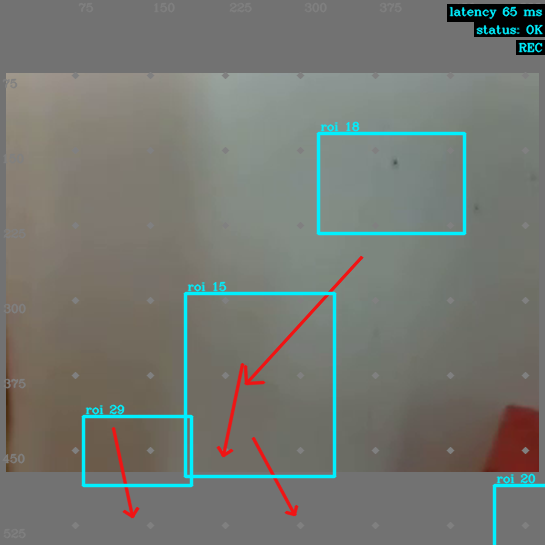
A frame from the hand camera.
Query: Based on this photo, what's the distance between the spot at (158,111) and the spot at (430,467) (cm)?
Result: About 8.1 centimetres
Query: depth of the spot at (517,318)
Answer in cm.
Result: About 16.3 centimetres
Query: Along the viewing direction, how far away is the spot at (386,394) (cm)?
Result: About 17.4 centimetres
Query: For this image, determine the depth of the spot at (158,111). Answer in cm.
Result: About 18.4 centimetres
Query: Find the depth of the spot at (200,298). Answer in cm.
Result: About 18.1 centimetres
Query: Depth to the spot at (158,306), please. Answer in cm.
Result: About 18.6 centimetres
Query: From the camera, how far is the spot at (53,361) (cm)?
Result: About 19.4 centimetres
